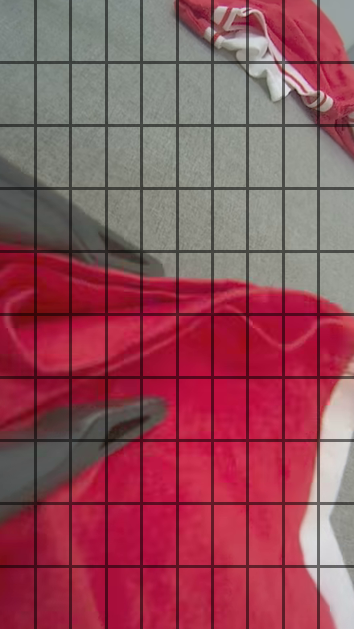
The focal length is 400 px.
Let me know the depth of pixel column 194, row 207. Around 215 mm.
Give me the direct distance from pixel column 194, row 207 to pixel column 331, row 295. About 110 mm apart.
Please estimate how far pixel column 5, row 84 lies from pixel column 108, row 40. approx 97 mm
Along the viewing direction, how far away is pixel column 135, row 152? Somewhere near 210 mm.
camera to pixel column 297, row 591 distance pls Looks like 133 mm.
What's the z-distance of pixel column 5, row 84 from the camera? Roughly 190 mm.
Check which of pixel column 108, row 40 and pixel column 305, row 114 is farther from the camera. Pixel column 305, row 114, by depth.
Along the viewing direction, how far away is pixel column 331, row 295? Around 259 mm.
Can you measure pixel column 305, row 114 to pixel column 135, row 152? approx 265 mm
